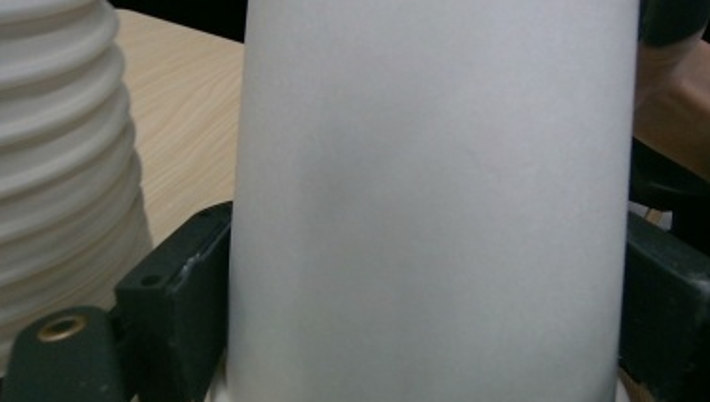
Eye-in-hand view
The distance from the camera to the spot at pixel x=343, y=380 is 0.064m.
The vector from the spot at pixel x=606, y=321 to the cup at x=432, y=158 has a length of 0.039m.
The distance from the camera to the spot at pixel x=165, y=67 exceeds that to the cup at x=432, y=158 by 0.384m.
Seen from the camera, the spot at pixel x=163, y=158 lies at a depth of 0.324m.
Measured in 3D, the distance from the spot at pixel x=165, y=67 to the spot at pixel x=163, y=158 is 0.165m.
